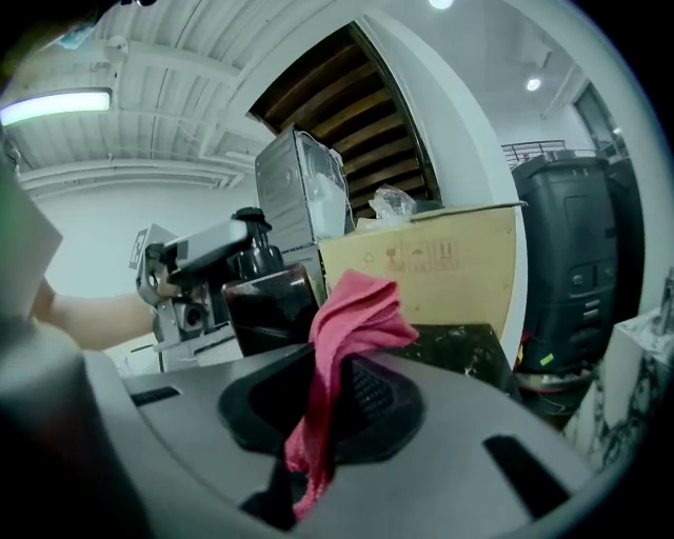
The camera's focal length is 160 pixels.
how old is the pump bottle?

Can't tell from the photo

camera to the spot at pixel [463, 353] distance pls

roughly 228mm

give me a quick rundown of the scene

A pink cloth is draped over the gripper in the foreground, with a dark pump bottle and a cardboard box behind it. A second gripper-like device is on the left with someone's arm next to it. There's a large dark bin on the right, and a white ceiling with lights overhead.

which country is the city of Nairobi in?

Kenya

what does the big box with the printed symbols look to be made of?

Cardboard

How far back from the lens is the dark soap dispenser at pixel [270, 304]?

roughly 113mm

